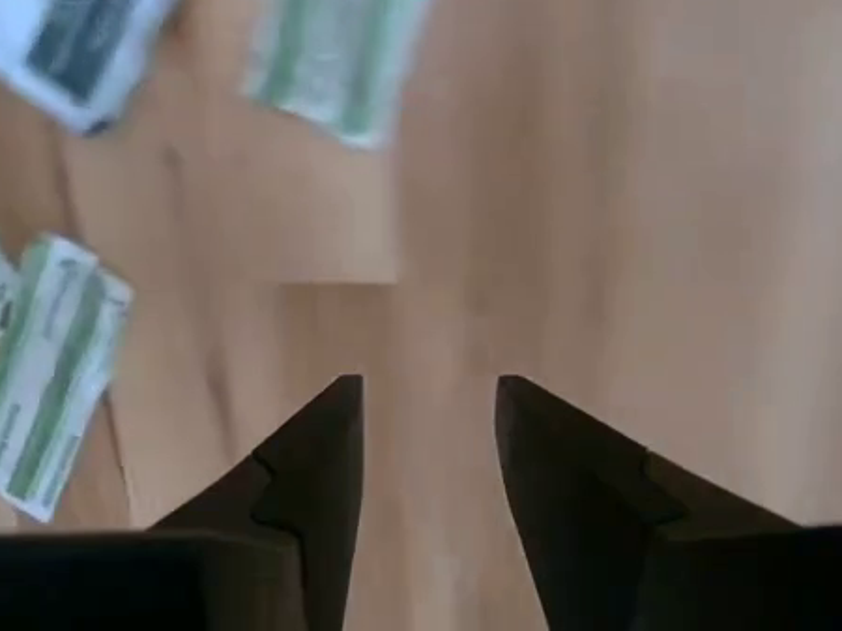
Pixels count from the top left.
Is your hand currently to the right of the white packet located at (51, 19)? -> Yes.
State whether the fingertips appear to the right or left of the green-white strip packet located at (51, 369) in the image. -> right
Which direction on screen, down or up, brings the green-white strip packet located at (51, 369) to the white packet located at (51, 19)? -> up
